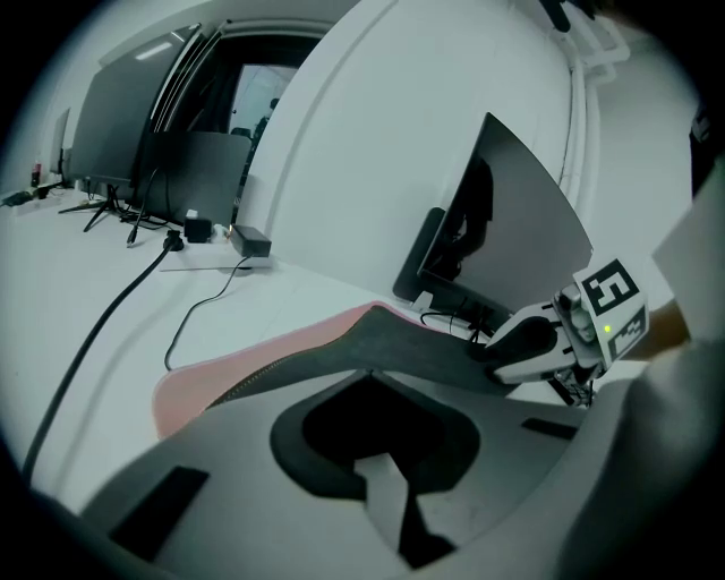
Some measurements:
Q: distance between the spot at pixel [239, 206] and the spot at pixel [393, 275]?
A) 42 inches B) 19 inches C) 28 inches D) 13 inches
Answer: B
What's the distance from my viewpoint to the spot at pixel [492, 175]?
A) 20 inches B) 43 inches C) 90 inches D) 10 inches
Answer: D
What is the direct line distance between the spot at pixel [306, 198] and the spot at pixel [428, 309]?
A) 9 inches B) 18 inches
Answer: B
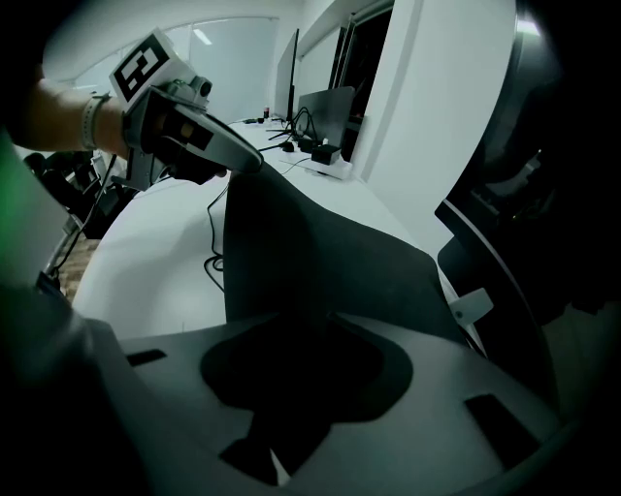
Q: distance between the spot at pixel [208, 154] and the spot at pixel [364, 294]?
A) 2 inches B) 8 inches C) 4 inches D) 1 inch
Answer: B
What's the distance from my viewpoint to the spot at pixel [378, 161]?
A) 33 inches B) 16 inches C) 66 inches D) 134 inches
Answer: B
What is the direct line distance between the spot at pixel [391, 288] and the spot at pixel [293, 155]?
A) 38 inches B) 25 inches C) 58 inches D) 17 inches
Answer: D
